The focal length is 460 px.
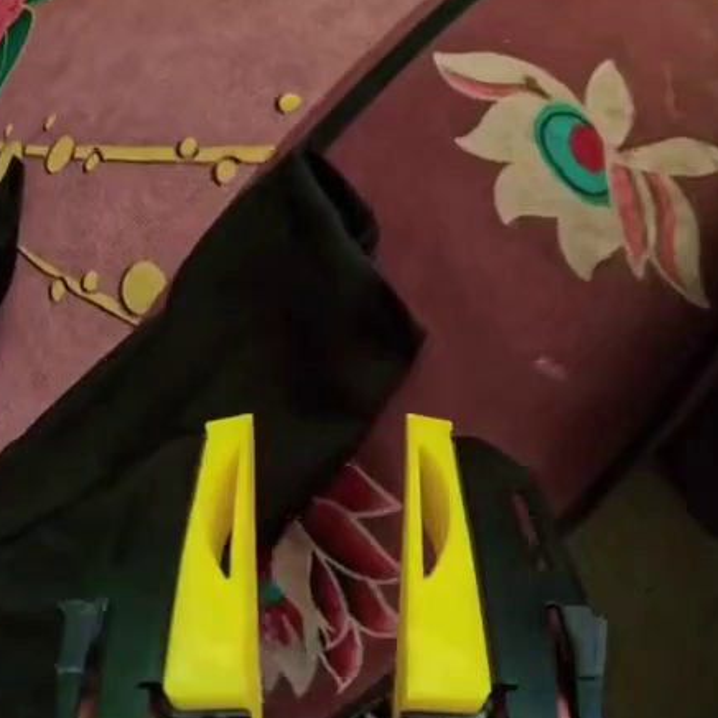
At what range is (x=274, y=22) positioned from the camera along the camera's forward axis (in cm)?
27.6

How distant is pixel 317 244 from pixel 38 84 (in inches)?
15.57

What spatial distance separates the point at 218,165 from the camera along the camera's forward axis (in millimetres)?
265

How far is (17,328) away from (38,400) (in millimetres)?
68

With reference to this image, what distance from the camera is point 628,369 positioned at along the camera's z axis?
0.655ft

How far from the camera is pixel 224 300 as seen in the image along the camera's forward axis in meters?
0.243

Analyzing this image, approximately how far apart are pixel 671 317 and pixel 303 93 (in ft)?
0.773

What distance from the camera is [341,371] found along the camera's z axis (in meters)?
0.223

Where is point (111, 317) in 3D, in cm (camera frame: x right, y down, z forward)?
(-15.6, -3.0, 26.8)

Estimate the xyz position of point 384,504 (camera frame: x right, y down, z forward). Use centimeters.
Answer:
(1.3, 6.9, 21.2)

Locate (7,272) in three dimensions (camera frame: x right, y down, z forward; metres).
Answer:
(-0.284, -0.080, 0.312)

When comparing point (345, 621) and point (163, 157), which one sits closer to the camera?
point (345, 621)

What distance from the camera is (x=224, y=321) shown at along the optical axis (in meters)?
0.241

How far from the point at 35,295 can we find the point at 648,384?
1.300 ft

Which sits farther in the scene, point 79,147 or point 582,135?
point 79,147

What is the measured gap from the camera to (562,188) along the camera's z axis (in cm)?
21.6

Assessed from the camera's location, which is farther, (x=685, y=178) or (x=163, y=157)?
(x=163, y=157)

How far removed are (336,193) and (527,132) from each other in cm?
10.6

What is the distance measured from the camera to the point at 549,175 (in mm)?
218

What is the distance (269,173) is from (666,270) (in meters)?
0.214

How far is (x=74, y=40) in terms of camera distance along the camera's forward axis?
0.356 meters
